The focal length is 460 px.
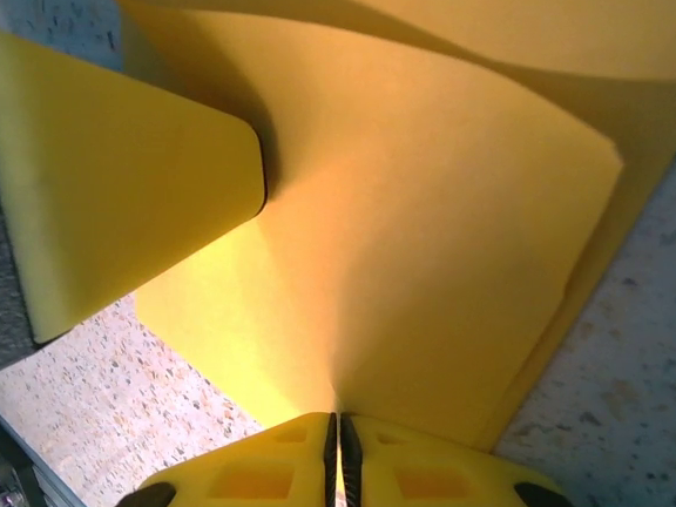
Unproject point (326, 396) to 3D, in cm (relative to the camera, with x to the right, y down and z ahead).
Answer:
(-0.2, 2.9, 9.1)

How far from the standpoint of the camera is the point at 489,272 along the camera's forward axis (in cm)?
6.2

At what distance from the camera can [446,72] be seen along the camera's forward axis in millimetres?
56

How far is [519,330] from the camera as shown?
0.062 m

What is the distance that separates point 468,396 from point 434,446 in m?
0.010

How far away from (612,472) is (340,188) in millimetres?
56

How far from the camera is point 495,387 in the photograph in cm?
6.7

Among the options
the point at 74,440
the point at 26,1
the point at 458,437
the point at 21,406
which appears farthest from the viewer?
the point at 21,406

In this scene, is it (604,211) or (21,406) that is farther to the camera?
(21,406)

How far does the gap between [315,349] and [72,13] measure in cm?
9.2

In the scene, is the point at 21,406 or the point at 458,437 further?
the point at 21,406

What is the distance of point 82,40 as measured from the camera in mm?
103

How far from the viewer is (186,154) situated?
0.063 m

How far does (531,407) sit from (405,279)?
26 mm

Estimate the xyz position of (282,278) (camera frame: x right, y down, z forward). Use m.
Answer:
(-0.011, 0.005, 0.088)

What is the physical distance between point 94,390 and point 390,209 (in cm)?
16.4

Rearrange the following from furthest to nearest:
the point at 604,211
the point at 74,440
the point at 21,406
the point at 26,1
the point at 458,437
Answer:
the point at 21,406, the point at 74,440, the point at 26,1, the point at 458,437, the point at 604,211

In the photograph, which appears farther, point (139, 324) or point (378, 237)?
point (139, 324)

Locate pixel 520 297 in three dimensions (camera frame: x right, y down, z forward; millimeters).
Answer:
(24, 6, 61)

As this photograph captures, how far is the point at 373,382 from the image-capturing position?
8.2 centimetres

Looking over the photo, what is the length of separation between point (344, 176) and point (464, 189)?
19 millimetres

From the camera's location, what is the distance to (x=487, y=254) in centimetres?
6.1

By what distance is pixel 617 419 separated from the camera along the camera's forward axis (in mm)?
59
